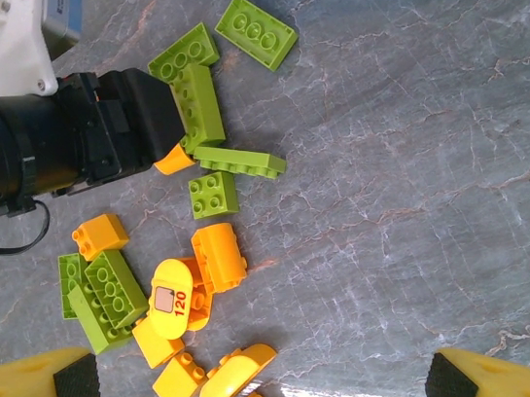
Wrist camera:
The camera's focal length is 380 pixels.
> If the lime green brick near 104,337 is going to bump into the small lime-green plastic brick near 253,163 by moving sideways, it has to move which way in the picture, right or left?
Right
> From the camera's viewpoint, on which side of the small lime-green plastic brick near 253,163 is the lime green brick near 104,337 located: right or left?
Left
